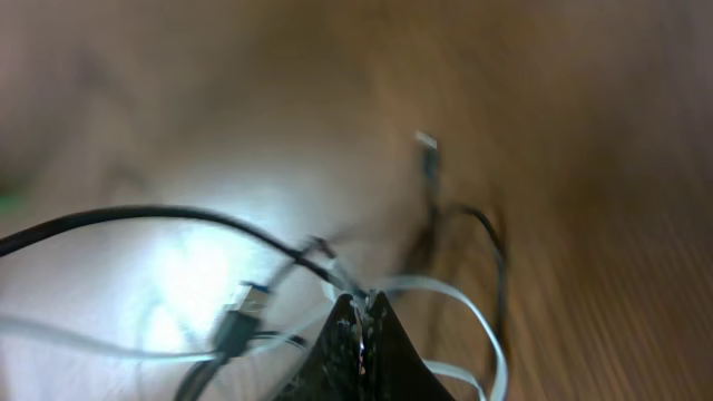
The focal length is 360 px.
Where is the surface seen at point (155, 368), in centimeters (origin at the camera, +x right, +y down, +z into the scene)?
(-15.6, 13.4, 28.3)

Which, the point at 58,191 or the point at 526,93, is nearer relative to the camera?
the point at 526,93

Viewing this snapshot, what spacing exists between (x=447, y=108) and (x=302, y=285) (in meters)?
0.17

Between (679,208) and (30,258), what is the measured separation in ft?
1.66

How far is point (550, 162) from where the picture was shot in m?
0.26

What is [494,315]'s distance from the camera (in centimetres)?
25.5

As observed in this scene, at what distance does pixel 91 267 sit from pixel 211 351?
0.12 m

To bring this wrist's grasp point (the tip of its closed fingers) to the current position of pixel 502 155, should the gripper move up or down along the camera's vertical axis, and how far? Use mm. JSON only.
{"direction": "up", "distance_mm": 67}

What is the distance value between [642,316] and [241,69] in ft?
1.14

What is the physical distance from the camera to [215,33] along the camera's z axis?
0.30 m

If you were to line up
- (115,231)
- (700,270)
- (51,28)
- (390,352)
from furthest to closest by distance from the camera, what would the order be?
(51,28), (115,231), (700,270), (390,352)

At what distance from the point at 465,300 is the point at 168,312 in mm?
229

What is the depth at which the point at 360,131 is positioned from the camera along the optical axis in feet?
0.91

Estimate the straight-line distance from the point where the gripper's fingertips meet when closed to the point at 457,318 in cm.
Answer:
18.6

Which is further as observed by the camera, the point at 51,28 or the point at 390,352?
the point at 51,28

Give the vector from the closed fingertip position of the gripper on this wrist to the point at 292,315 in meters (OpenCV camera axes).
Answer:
(-0.046, 0.054, 0.178)

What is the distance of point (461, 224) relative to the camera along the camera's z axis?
10.34 inches

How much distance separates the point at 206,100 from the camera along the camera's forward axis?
0.969ft

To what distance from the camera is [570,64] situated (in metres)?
0.26

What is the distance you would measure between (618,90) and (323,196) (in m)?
0.23

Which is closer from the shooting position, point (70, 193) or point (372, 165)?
point (372, 165)

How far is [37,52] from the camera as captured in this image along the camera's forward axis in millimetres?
320

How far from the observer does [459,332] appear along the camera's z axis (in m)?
0.26

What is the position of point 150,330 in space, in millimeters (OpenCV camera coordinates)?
(-161, 105, 286)

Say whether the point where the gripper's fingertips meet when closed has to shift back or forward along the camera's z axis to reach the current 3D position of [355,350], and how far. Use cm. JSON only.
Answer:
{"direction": "back", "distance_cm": 2.8}

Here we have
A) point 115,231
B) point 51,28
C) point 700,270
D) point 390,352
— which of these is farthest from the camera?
point 51,28

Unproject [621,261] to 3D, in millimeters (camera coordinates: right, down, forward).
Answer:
(185, 43, 247)
